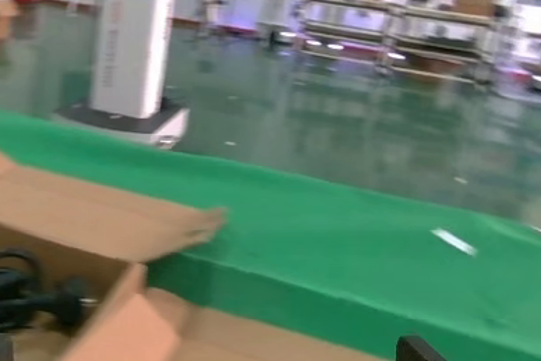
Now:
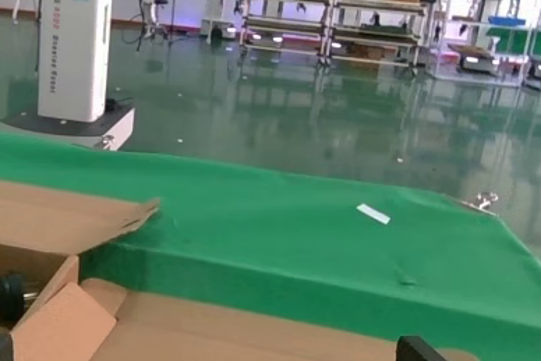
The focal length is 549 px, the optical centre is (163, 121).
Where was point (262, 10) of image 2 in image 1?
[322, 16]
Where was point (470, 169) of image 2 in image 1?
[534, 195]
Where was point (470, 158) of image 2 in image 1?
[535, 183]
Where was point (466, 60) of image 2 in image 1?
[537, 80]
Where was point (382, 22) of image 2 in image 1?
[449, 36]
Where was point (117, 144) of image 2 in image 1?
[172, 143]
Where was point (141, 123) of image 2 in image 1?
[194, 123]
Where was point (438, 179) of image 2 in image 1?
[501, 203]
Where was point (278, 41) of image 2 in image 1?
[336, 48]
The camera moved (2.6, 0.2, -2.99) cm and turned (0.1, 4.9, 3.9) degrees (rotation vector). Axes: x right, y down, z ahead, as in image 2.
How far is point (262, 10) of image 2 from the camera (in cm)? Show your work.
In image 1: (322, 16)
Lens distortion: small
Without the rotation = (322, 16) rotated by (-0.1, -4.9, -3.9) degrees = (265, 10)
Parallax in x = 265 − 262 = 3 px, too small to triangulate
Estimated depth ≈ 601.6 cm
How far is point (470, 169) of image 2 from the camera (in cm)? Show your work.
In image 1: (534, 195)
Lens distortion: too large to triangulate
Estimated depth ≈ 321.8 cm
